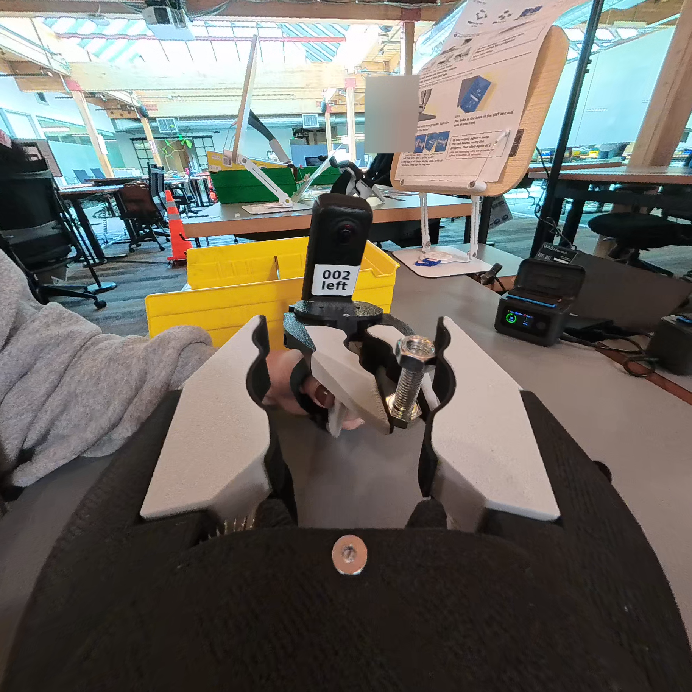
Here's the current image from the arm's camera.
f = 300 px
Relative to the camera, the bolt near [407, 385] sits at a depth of 130 millimeters.
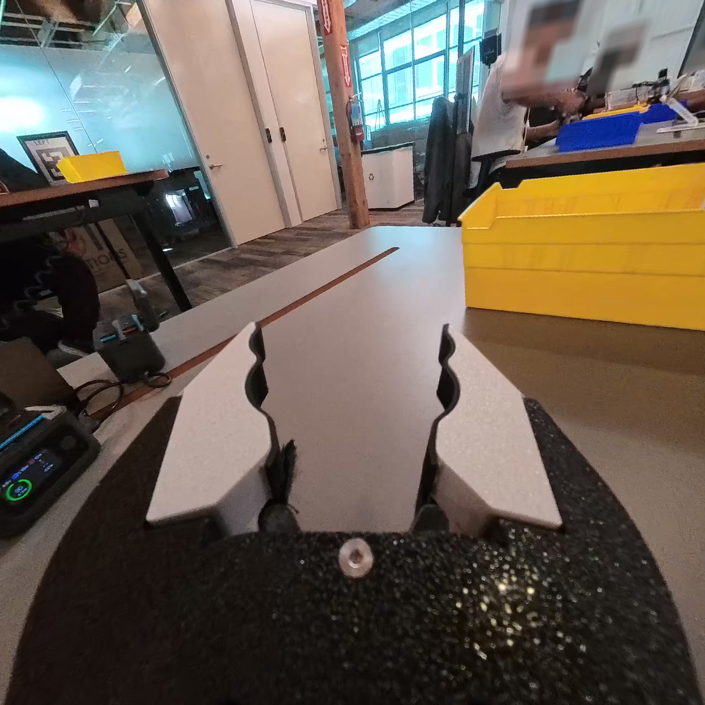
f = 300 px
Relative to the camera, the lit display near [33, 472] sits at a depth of 199 millimeters.
